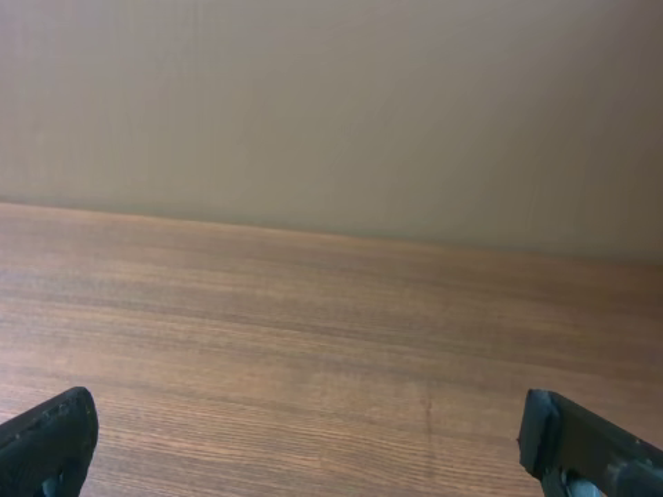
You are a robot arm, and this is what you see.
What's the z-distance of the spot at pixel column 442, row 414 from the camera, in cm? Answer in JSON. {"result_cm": 34.8}
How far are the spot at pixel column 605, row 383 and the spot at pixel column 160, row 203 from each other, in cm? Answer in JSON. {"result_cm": 58.6}
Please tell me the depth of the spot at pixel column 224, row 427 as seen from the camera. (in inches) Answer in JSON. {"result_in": 12.5}
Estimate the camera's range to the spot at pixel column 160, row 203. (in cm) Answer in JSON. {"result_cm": 65.5}
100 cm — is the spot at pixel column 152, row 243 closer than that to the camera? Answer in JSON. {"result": true}
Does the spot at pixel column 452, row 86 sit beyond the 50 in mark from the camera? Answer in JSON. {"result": false}
